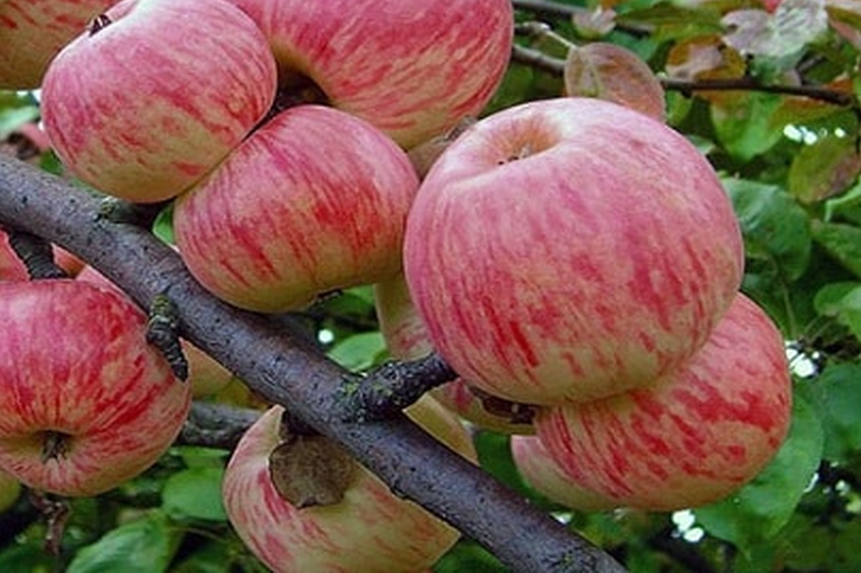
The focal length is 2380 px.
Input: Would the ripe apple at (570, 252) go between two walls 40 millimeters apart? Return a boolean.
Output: False
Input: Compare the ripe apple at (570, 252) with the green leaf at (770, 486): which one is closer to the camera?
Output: The ripe apple.
